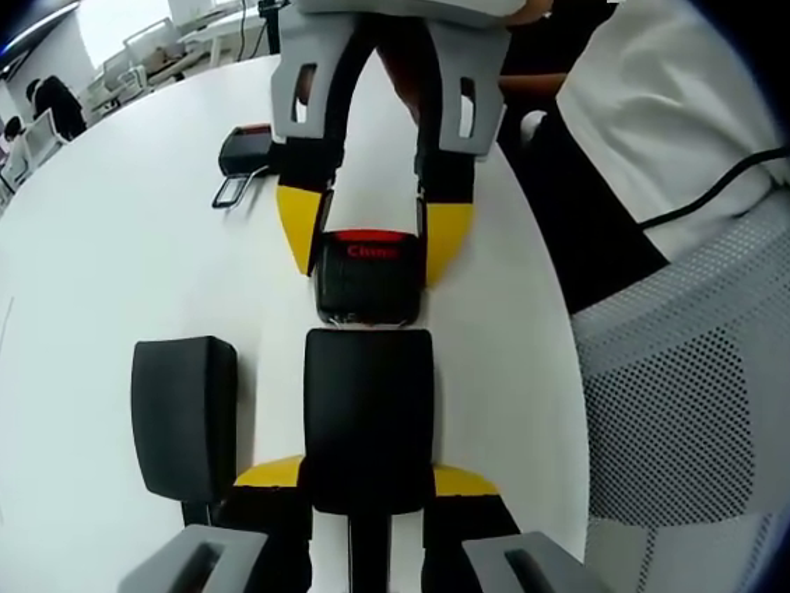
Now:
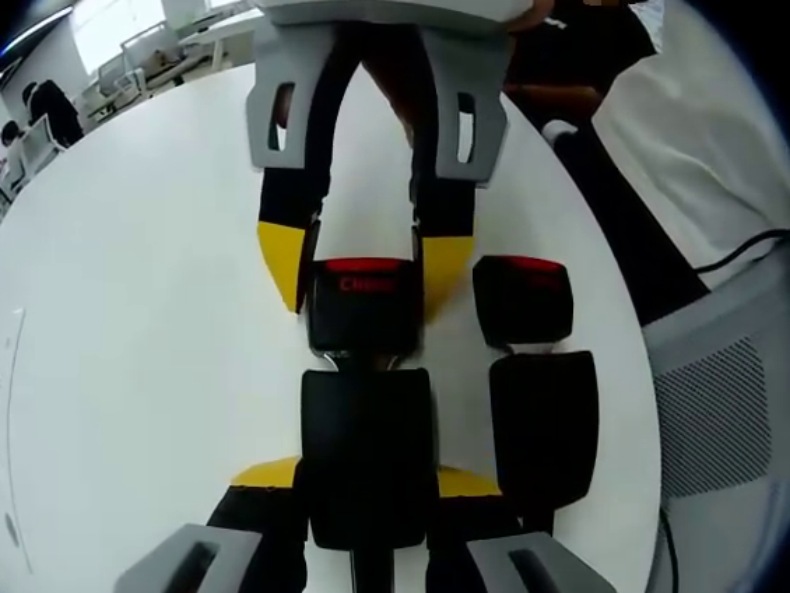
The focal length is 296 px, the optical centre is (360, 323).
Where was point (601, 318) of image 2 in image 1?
[502, 300]
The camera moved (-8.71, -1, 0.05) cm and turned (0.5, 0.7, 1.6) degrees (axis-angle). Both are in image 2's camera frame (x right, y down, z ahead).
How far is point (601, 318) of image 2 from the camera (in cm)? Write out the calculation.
In image 1: (502, 300)
Lens distortion: too large to triangulate
Estimated depth: about 15.1 cm
